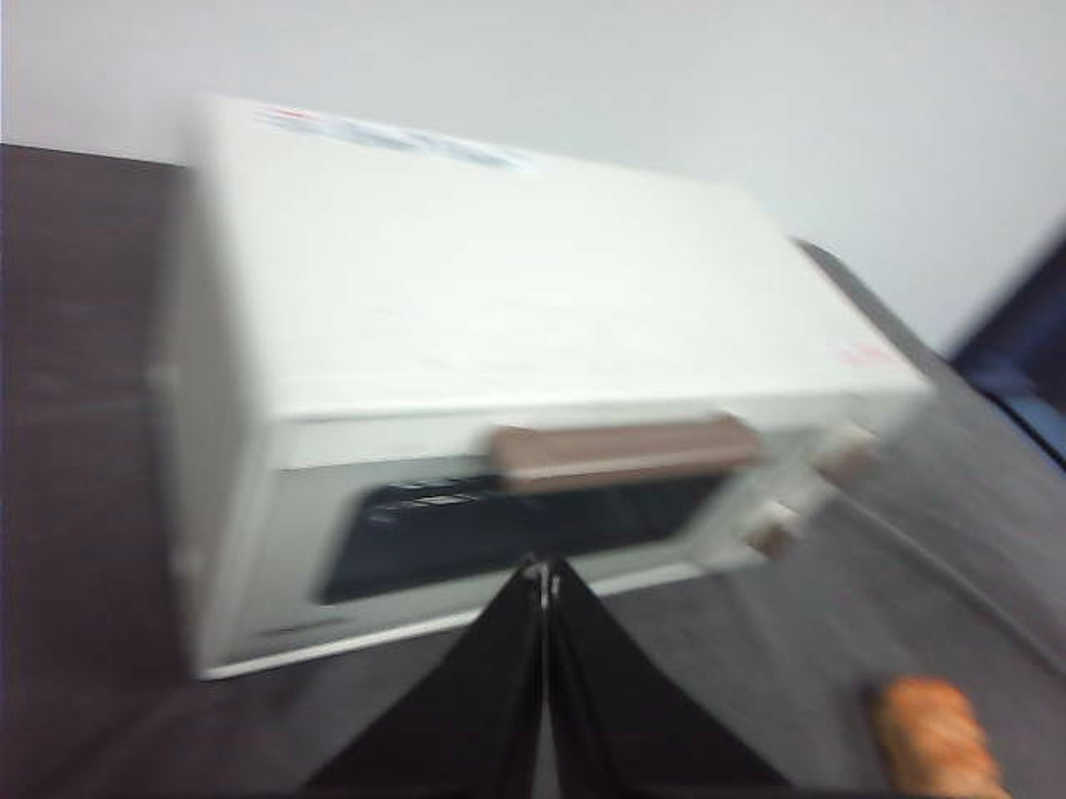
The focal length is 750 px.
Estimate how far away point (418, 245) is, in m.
0.323
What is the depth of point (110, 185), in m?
0.613
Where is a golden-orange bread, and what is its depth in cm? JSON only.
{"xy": [936, 736], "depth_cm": 47.2}
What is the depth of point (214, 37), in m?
0.600
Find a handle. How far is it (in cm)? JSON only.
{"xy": [627, 453], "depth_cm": 30.0}
